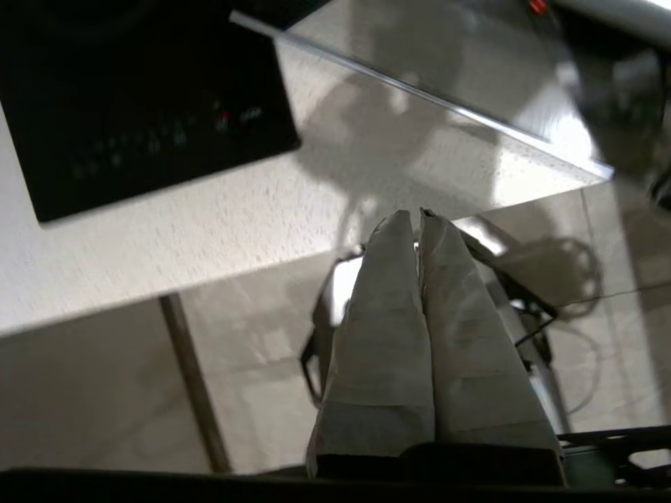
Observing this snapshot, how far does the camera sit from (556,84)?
13.48 inches

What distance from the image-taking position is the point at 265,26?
1.303ft

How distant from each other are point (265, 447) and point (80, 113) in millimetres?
1246

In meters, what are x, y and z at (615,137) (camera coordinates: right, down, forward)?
(0.220, -0.089, 0.337)

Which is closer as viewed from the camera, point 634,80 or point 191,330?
point 634,80

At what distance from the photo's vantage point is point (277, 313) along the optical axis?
1316mm

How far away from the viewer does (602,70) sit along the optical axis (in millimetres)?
331

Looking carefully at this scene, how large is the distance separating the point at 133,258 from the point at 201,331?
96.2cm

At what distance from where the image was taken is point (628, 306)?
3.546 ft

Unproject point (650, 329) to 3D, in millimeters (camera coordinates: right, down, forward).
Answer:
(801, 198, 1078)

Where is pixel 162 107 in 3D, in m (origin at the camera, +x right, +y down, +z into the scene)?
(-0.162, -0.135, 0.438)

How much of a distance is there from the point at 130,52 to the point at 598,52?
0.411 metres

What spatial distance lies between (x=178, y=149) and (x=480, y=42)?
28.7 centimetres

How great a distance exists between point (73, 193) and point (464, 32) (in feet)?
1.352

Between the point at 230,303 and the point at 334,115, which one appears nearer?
the point at 334,115

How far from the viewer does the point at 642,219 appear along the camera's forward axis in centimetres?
103.2

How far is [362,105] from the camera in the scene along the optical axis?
0.388 m

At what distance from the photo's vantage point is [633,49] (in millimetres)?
321

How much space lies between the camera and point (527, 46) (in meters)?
0.344

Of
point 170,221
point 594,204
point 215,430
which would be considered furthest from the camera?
point 215,430

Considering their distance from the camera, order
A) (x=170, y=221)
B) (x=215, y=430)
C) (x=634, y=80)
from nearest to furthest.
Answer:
1. (x=634, y=80)
2. (x=170, y=221)
3. (x=215, y=430)

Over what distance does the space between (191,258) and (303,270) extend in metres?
0.806

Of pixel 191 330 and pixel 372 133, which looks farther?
pixel 191 330
